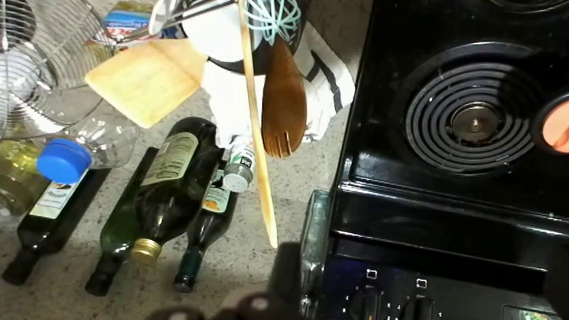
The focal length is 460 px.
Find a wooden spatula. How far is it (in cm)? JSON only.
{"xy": [147, 77], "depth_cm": 37.7}
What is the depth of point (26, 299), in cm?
68.3
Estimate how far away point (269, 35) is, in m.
0.41
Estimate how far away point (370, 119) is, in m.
0.65
